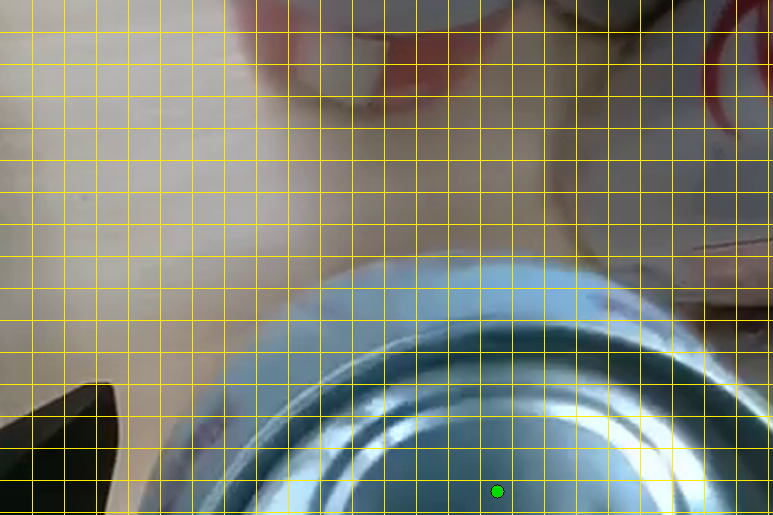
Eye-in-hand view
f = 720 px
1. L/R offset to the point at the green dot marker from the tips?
Right by 0.3 cm
